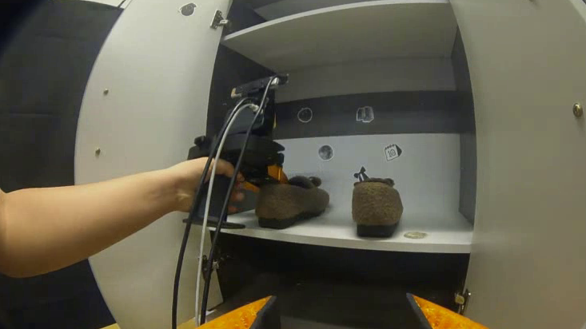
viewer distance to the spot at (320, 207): 51 cm.
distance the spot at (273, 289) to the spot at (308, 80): 60 cm.
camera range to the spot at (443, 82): 51 cm.
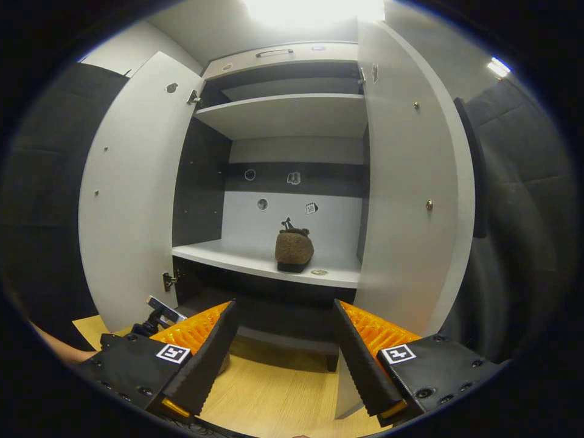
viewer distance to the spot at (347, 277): 35 cm.
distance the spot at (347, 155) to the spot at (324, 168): 9 cm.
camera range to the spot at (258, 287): 62 cm.
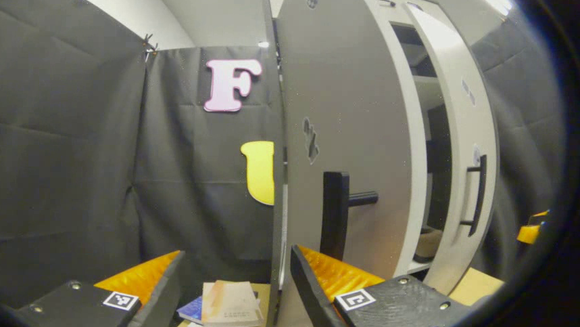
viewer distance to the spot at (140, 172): 88 cm.
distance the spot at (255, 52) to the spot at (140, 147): 84 cm.
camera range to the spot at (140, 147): 89 cm.
